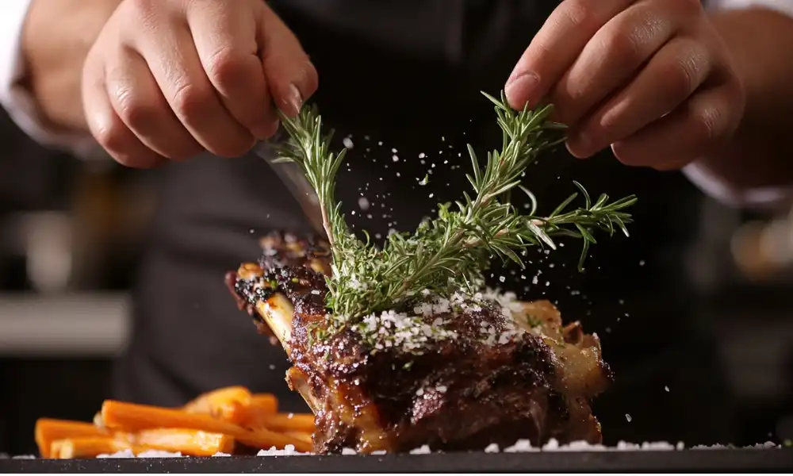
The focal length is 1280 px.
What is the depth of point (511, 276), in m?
0.49
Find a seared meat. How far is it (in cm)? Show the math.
Location: (423, 361)
Edges: (239, 304), (588, 402)
Span in pixels = √((588 - 239)² + (402 - 304)²) = 362 px
Real span ≈ 13.2 cm
Depth = focal length · real span / span in pixels = 1280 · 13.2 / 362 = 46.7 cm
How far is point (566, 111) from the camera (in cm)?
47.9
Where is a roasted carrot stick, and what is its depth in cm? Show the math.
Location: (187, 420)
Edges: (101, 409), (309, 446)
Span in pixels = √((309 - 101)² + (446 - 409)²) = 211 px
Real span ≈ 8.5 cm
Depth = focal length · real span / span in pixels = 1280 · 8.5 / 211 = 51.6 cm
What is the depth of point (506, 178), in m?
0.47
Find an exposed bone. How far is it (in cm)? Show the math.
Location: (278, 317)
Edges: (270, 296), (289, 354)
Span in pixels = √((289 - 270)² + (354 - 296)²) = 61 px
Real span ≈ 2.4 cm
Depth = focal length · real span / span in pixels = 1280 · 2.4 / 61 = 50.4 cm
